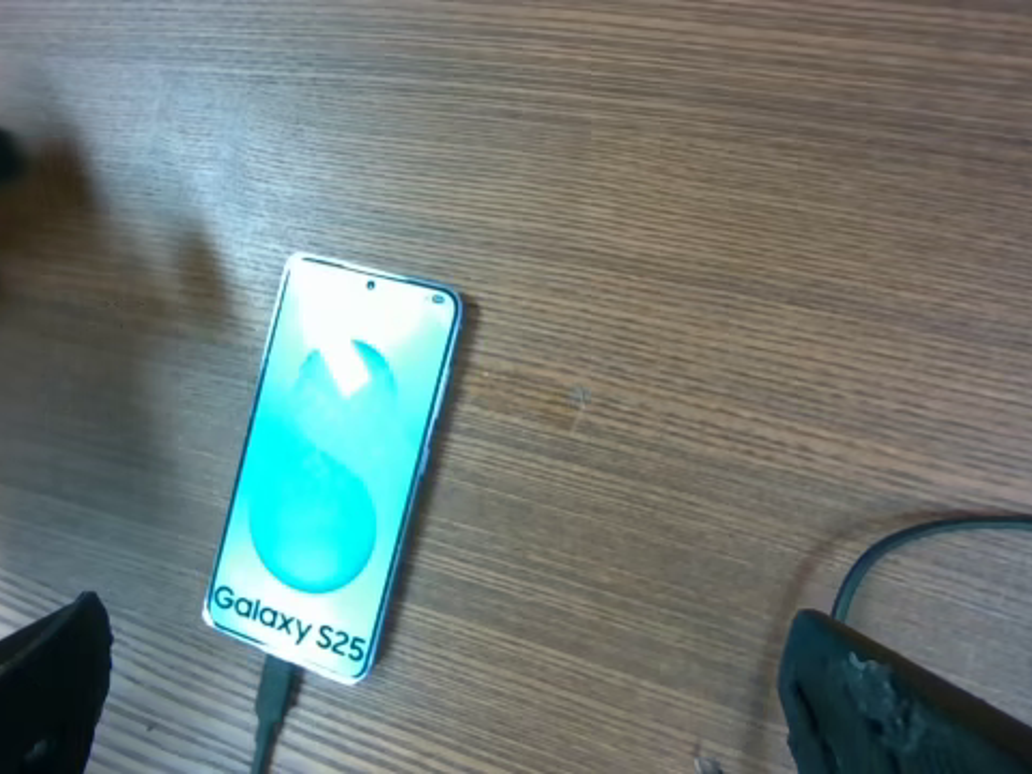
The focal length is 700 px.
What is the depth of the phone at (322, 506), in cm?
25.7
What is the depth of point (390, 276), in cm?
25.3
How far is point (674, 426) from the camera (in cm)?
23.3
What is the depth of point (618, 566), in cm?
23.6
